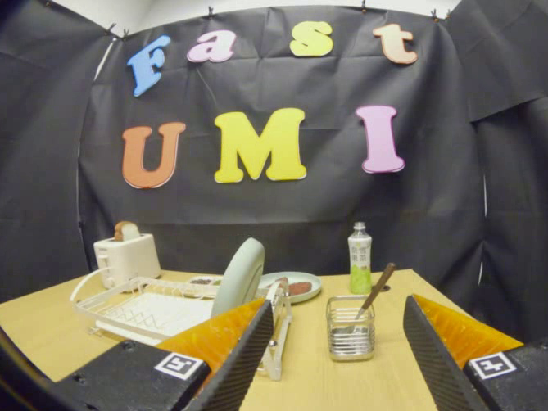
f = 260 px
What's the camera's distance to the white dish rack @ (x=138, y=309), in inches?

19.8 in

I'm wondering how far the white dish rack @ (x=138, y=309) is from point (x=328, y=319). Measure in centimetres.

43.3 cm

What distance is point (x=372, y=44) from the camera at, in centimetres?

93.8 cm

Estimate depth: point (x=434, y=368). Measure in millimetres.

71 mm

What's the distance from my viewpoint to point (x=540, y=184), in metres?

0.499 m

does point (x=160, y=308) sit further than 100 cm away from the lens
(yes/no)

no

